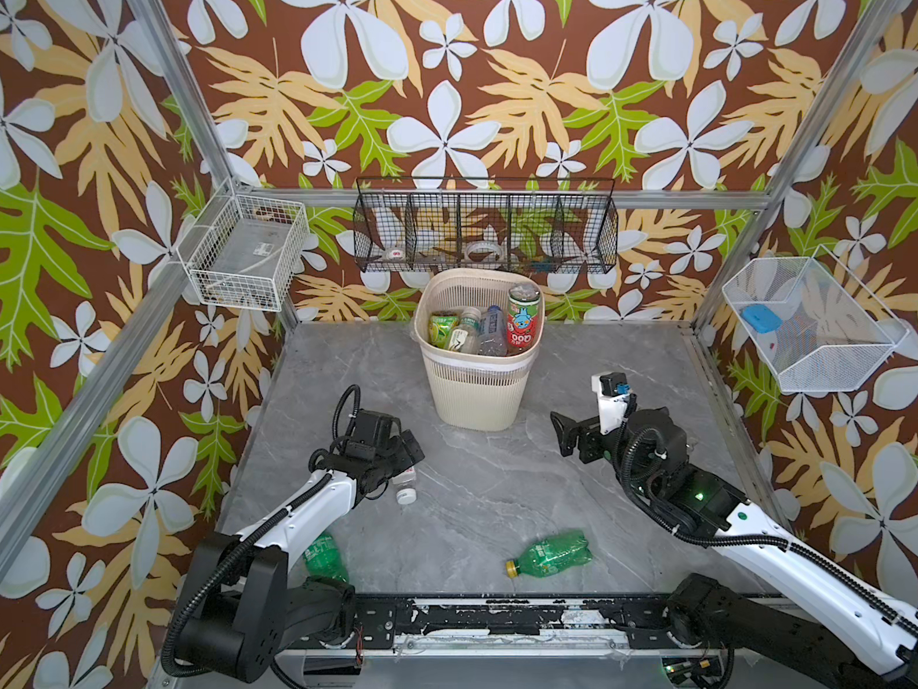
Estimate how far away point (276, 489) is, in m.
0.924
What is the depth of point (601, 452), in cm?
65.5
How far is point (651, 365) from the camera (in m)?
1.137
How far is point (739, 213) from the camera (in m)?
0.989
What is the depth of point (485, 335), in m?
0.869
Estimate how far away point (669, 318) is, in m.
1.264
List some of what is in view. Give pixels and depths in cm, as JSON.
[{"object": "clear blue cap water bottle", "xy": [492, 338], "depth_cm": 84.7}, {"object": "white mesh basket", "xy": [813, 327], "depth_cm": 83.4}, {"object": "blue object in basket", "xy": [759, 317], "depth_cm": 87.4}, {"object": "white wire basket", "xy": [244, 250], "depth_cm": 87.0}]
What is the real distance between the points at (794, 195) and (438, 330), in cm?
81.0
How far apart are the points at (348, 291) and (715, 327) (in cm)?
103.4
